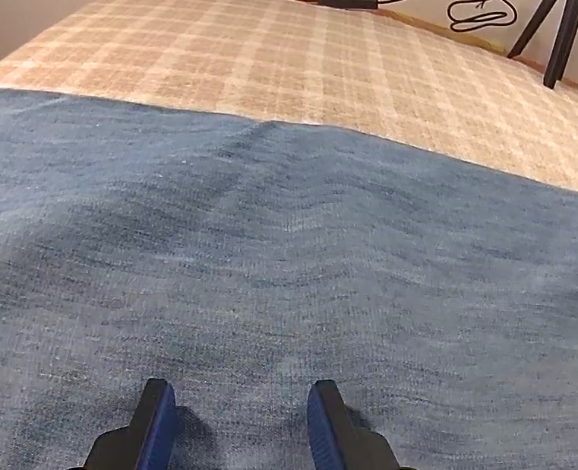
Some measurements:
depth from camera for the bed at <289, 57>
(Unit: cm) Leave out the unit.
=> 32.7
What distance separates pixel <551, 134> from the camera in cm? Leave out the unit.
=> 33.8
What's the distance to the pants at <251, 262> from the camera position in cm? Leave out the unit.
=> 16.1
